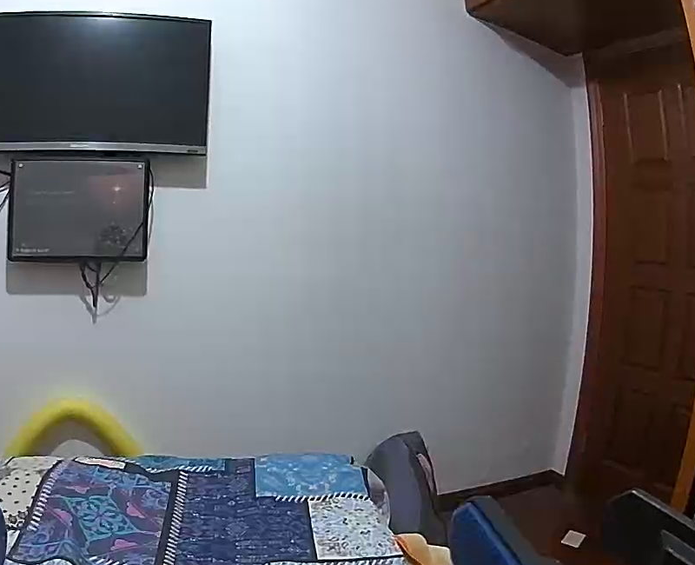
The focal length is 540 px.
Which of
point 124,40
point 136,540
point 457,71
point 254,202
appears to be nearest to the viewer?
point 136,540

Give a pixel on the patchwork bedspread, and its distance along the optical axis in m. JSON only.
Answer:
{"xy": [228, 535], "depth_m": 0.692}

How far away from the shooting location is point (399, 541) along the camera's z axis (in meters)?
0.73

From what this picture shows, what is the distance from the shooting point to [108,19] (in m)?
1.32

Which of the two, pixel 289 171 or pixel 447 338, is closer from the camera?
pixel 289 171

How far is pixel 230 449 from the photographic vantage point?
1609 millimetres

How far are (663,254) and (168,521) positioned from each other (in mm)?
2050

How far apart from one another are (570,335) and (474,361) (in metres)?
0.61

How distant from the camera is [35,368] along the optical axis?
4.343 feet

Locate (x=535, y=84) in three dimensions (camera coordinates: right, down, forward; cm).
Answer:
(87.3, -88.5, 218.8)

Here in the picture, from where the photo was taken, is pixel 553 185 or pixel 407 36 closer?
pixel 407 36

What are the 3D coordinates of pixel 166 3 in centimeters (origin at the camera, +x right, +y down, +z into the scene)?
(-51.6, -90.3, 145.9)

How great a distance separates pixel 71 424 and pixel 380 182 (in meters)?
1.26

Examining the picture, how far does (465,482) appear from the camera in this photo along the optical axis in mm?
2091

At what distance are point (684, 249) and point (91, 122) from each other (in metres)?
2.12

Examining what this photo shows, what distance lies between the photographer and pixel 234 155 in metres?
1.58

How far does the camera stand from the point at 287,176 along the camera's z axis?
5.446 feet

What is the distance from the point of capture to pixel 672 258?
6.153 feet
